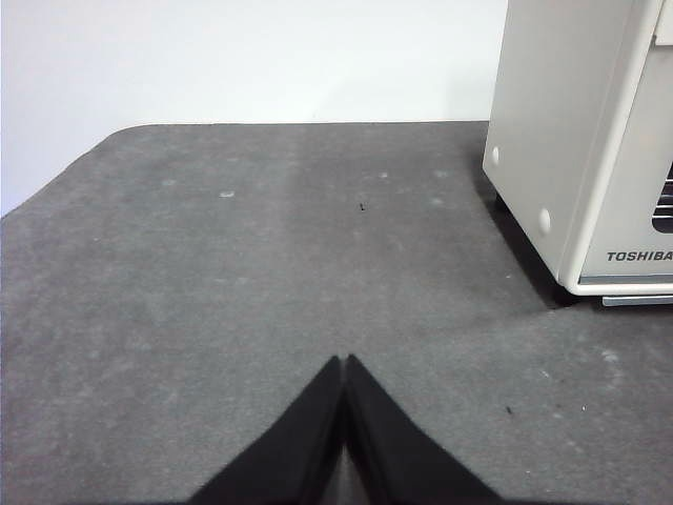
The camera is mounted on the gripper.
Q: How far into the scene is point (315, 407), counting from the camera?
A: 3.7 in, roughly.
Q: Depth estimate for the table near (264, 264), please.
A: About 15.5 in.
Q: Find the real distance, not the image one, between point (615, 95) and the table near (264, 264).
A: roughly 10.6 in
